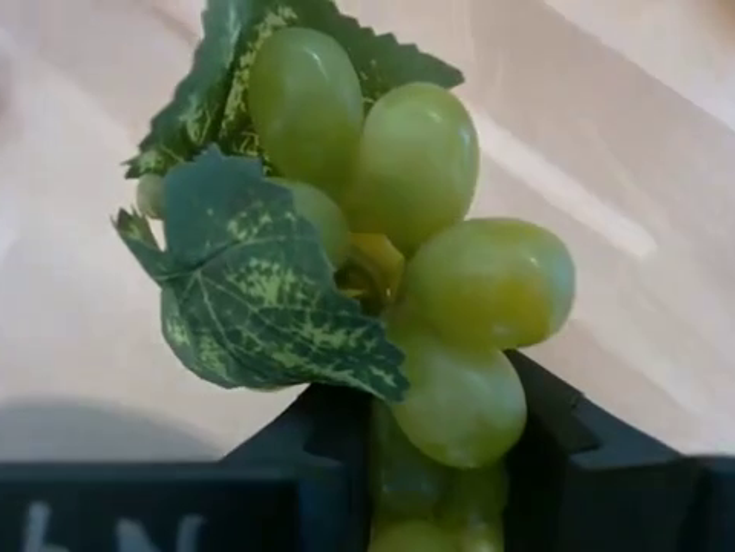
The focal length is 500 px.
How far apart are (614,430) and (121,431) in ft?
0.757

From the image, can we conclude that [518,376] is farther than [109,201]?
No

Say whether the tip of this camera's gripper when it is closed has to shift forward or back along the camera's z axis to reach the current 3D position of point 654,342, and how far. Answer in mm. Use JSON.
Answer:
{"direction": "forward", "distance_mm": 83}

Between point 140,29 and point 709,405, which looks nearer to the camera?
point 709,405

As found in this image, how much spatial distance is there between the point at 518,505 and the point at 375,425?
24 millimetres

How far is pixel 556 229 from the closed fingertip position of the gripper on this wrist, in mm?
114

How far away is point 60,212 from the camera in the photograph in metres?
0.234

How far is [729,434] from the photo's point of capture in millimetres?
188

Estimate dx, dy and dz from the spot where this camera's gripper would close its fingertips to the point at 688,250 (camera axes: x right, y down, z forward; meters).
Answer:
(0.112, -0.027, 0.079)

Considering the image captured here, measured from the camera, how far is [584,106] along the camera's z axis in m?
0.193

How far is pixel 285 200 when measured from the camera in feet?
0.220

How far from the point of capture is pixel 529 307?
0.066 meters

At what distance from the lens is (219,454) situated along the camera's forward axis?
0.226m

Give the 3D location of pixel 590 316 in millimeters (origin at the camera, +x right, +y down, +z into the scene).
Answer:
(89, 16, 196)

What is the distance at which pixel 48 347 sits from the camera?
0.238 m

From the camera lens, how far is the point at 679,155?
0.616 feet

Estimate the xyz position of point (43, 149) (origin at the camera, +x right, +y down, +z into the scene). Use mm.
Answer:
(-154, -60, 234)

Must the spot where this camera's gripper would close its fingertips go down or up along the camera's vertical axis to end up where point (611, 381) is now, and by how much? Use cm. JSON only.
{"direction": "down", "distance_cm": 2.4}

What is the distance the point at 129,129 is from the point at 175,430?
0.457ft

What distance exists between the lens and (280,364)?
0.233 ft

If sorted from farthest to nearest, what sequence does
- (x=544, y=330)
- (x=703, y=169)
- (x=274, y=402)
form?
1. (x=274, y=402)
2. (x=703, y=169)
3. (x=544, y=330)

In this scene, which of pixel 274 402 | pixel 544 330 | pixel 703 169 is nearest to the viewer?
pixel 544 330

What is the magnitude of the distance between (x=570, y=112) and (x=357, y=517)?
177 millimetres

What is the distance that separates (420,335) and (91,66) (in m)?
0.232

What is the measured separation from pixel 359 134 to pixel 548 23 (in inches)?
6.26

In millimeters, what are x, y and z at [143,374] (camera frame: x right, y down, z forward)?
(-104, 46, 230)
